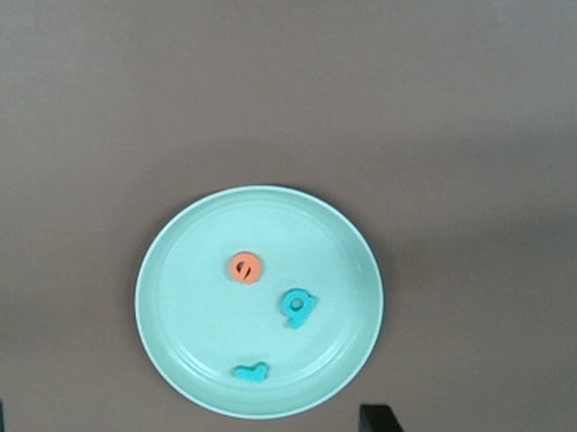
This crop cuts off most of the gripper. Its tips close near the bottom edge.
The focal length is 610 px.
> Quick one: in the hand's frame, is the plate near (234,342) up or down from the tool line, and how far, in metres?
0.103 metres down
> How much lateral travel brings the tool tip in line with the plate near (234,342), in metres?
0.020 metres right
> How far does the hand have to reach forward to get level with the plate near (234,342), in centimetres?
about 33.8 centimetres
